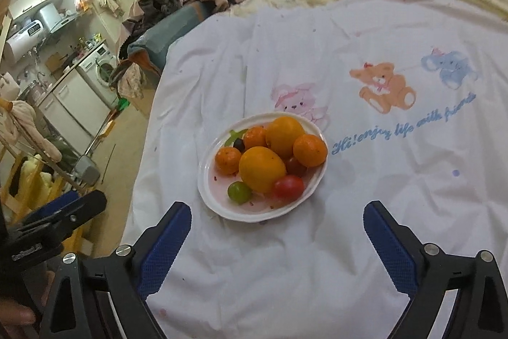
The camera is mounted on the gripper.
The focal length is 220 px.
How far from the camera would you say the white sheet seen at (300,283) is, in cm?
20.4
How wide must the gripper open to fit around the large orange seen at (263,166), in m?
0.054
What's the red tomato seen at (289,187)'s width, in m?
0.036
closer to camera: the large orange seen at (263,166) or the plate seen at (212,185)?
large orange
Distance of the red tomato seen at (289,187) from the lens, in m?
0.261
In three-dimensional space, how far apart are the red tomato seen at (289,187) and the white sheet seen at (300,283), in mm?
114
